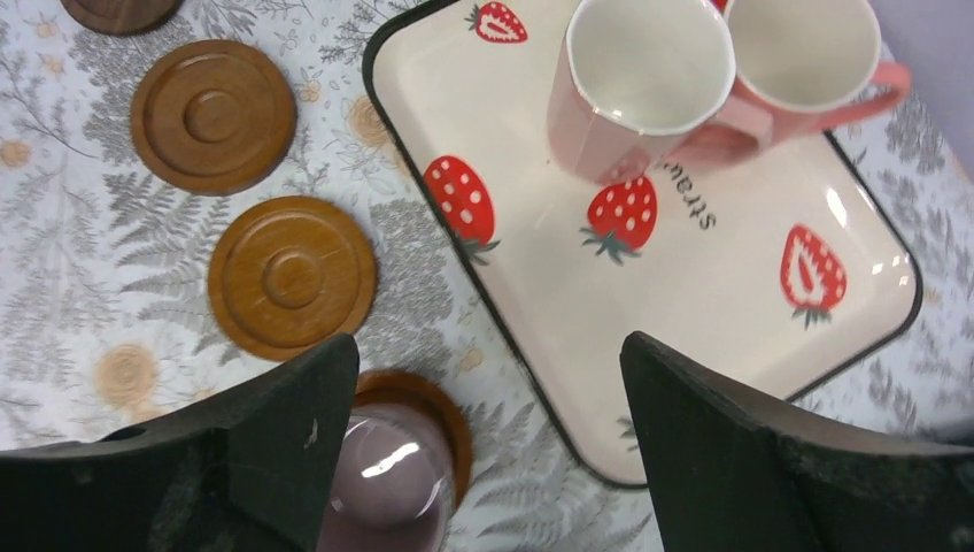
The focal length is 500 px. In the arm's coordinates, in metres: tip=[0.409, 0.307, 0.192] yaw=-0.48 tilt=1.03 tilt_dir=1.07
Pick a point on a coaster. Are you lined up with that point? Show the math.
Coaster: pixel (214, 109)
Going straight down, the gripper lands at: (485, 352)
Gap right in the image: about -0.187 m
Gap up in the image: about 0.166 m
Image right, in the arm's axes = (cos(yaw), sin(yaw)) = (cos(-0.48), sin(-0.48)) = (0.887, -0.462)
Image up, in the arm's axes = (-sin(yaw), cos(yaw)) = (0.462, 0.887)
Move = gap right * image right + gap up * image up = -0.187 * (0.887, -0.462) + 0.166 * (0.462, 0.887) = (-0.089, 0.234) m
Goal = tip + move = (0.409, 0.307) + (-0.089, 0.234) = (0.320, 0.541) m
Length of the move = sqrt((-0.089)^2 + 0.234^2) = 0.250 m
Lined up (within 0.02 m)? 0.250 >= 0.02, so no
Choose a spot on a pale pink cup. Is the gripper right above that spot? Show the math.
Pale pink cup: pixel (643, 74)
Going straight down, the gripper lands at: (485, 352)
Gap right in the image: about 0.093 m
Gap up in the image: about 0.158 m
Image right, in the arm's axes = (cos(yaw), sin(yaw)) = (cos(-0.48), sin(-0.48)) = (0.887, -0.462)
Image up, in the arm's axes = (-sin(yaw), cos(yaw)) = (0.462, 0.887)
Move = gap right * image right + gap up * image up = 0.093 * (0.887, -0.462) + 0.158 * (0.462, 0.887) = (0.155, 0.097) m
Goal = tip + move = (0.409, 0.307) + (0.155, 0.097) = (0.564, 0.404) m
Length of the move = sqrt(0.155^2 + 0.097^2) = 0.183 m
Lined up (within 0.02 m)? 0.183 >= 0.02, so no
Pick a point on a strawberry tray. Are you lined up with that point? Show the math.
Strawberry tray: pixel (746, 259)
Going straight down, the gripper lands at: (485, 352)
Gap right in the image: about 0.180 m
Gap up in the image: about 0.061 m
Image right, in the arm's axes = (cos(yaw), sin(yaw)) = (cos(-0.48), sin(-0.48)) = (0.887, -0.462)
Image up, in the arm's axes = (-sin(yaw), cos(yaw)) = (0.462, 0.887)
Move = gap right * image right + gap up * image up = 0.180 * (0.887, -0.462) + 0.061 * (0.462, 0.887) = (0.188, -0.029) m
Goal = tip + move = (0.409, 0.307) + (0.188, -0.029) = (0.597, 0.278) m
Length of the move = sqrt(0.188^2 + (-0.029)^2) = 0.190 m
Lined up (within 0.02 m)? 0.190 >= 0.02, so no
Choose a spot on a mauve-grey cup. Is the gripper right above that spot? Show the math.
Mauve-grey cup: pixel (391, 503)
Going straight down, the gripper lands at: (485, 352)
Gap right in the image: about -0.049 m
Gap up in the image: about -0.079 m
Image right, in the arm's axes = (cos(yaw), sin(yaw)) = (cos(-0.48), sin(-0.48)) = (0.887, -0.462)
Image up, in the arm's axes = (-sin(yaw), cos(yaw)) = (0.462, 0.887)
Move = gap right * image right + gap up * image up = -0.049 * (0.887, -0.462) + (-0.079) * (0.462, 0.887) = (-0.080, -0.047) m
Goal = tip + move = (0.409, 0.307) + (-0.080, -0.047) = (0.329, 0.260) m
Length of the move = sqrt((-0.080)^2 + (-0.047)^2) = 0.093 m
Lined up (within 0.02 m)? 0.093 >= 0.02, so no
